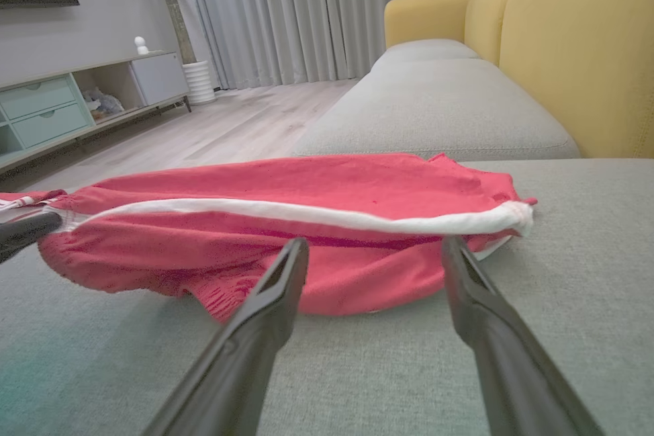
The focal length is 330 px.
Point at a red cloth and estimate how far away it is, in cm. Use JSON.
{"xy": [176, 232], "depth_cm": 20.1}
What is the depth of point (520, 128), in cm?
59.4
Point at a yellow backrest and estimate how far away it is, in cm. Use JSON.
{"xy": [651, 37], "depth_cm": 45.9}
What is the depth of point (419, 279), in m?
0.203
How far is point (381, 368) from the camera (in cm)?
18.0
